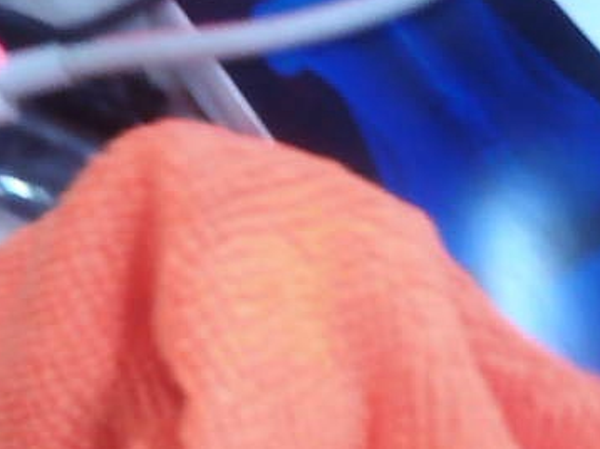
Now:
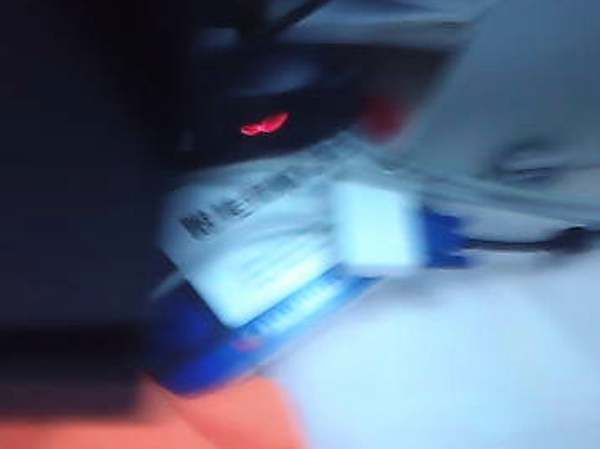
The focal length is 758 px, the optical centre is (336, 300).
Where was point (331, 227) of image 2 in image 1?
out of view
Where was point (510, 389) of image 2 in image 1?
out of view
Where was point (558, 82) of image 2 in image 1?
out of view
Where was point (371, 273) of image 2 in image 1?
out of view
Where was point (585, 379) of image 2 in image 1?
out of view
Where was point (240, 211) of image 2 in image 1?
out of view
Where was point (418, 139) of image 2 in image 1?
out of view
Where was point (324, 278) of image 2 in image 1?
out of view
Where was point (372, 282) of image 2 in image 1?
out of view
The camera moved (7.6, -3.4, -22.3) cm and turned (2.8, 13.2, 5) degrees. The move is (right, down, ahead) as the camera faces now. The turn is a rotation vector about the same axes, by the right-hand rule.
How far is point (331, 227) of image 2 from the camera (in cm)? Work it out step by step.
In image 1: out of view, so can't triangulate
Depth by eye ≈ 37.6 cm
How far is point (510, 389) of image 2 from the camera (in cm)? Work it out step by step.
In image 1: out of view, so can't triangulate
Depth by eye ≈ 39.7 cm
